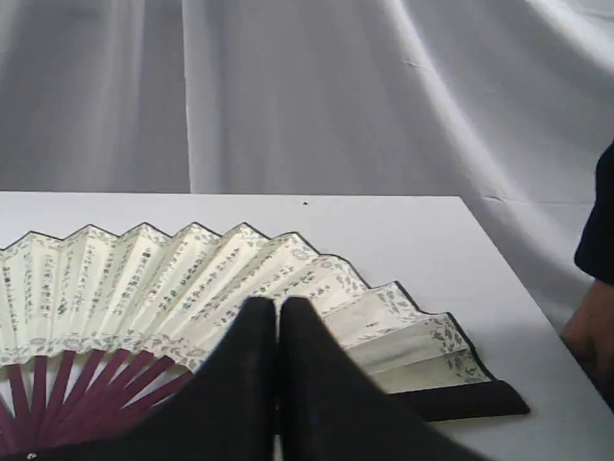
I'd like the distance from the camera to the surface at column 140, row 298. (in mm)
I'd estimate 480mm.
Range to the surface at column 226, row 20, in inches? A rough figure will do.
Estimated at 53in.
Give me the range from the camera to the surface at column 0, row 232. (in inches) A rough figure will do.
It's 23in away.
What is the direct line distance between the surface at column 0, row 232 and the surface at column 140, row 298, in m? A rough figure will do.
approx 0.22m
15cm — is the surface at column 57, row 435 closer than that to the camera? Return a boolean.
false
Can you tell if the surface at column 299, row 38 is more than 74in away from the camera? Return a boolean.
false
